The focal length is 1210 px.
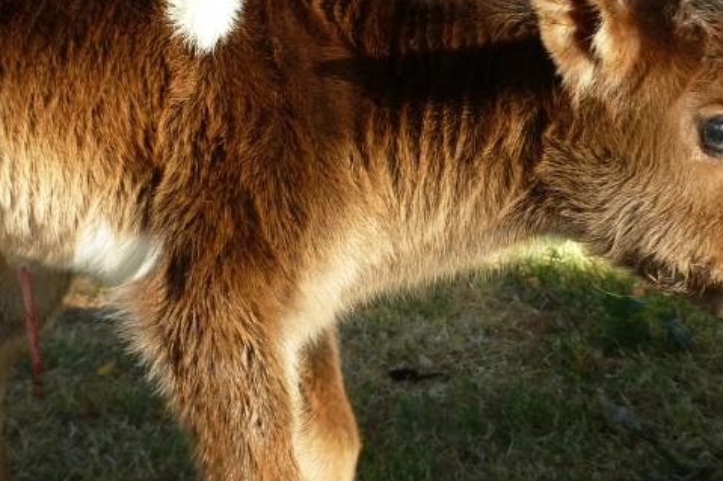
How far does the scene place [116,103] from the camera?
9.61 feet

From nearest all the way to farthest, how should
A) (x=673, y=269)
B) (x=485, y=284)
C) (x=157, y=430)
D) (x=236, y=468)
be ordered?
(x=236, y=468) < (x=673, y=269) < (x=157, y=430) < (x=485, y=284)

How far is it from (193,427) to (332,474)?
2.06 ft

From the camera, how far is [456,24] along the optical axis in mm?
3181

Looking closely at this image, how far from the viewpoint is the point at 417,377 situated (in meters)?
4.81

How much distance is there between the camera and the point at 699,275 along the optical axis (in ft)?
10.8

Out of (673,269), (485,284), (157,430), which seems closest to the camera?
(673,269)

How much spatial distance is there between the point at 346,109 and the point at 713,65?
37.8 inches

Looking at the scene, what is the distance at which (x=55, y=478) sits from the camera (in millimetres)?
4137

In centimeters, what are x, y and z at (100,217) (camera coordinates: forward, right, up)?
(299, -65, 6)

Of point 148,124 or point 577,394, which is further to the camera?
point 577,394

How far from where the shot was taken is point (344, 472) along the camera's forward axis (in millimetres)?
3381

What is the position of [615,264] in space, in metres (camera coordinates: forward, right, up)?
(3.45, 0.72, -0.07)

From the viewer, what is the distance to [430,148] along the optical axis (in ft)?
10.3

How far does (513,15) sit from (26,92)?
1.29 metres

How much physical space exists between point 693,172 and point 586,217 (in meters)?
0.30

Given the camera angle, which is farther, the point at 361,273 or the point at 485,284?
the point at 485,284

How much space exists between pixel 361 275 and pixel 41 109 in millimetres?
918

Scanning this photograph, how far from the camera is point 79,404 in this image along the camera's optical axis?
15.1 feet

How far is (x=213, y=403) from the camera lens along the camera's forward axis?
2809 mm

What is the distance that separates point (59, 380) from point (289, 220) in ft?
7.55

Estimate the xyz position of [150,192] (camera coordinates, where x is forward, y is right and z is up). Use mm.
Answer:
(2920, -512, 117)

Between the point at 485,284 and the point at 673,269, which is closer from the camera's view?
the point at 673,269
